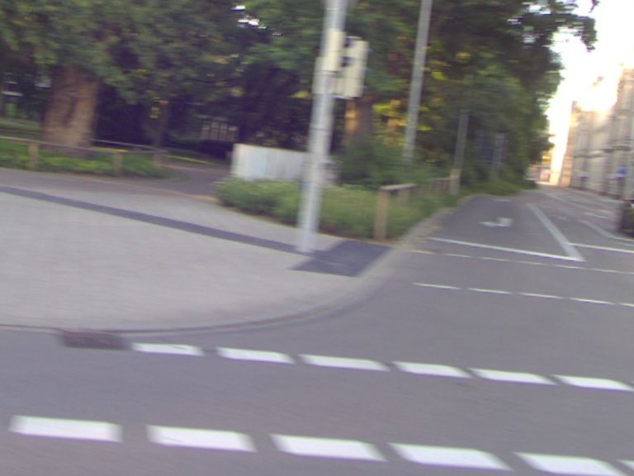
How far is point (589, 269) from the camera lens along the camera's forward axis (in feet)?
51.0

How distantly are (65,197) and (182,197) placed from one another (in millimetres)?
4201

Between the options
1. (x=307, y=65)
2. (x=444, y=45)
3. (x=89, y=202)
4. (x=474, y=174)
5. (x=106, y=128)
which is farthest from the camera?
(x=474, y=174)

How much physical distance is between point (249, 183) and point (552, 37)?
16548mm

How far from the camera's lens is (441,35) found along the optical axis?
31906 millimetres

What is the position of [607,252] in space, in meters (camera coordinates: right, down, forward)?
(6.49, 0.26, 19.79)

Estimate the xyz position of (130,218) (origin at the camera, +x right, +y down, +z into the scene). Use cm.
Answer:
(-312, -30, 1337)

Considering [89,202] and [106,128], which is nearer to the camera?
[89,202]

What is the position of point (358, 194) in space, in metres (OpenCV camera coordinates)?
(0.82, -0.88, 17.33)

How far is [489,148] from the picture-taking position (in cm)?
5601

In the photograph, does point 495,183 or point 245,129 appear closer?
point 245,129

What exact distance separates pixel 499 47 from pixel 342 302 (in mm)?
24357

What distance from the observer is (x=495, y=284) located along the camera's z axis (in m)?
12.0

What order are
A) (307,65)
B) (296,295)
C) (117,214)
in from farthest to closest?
(307,65), (117,214), (296,295)

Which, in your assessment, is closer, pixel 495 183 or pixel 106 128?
pixel 106 128

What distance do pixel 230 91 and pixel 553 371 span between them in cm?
5793

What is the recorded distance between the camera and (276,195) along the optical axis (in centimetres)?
1621

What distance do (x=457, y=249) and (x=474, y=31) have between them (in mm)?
16224

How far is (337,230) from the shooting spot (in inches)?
591

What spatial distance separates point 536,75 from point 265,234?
2100cm

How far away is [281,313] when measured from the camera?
800cm

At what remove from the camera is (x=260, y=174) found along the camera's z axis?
1984cm

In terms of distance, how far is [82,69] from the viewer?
1940 cm
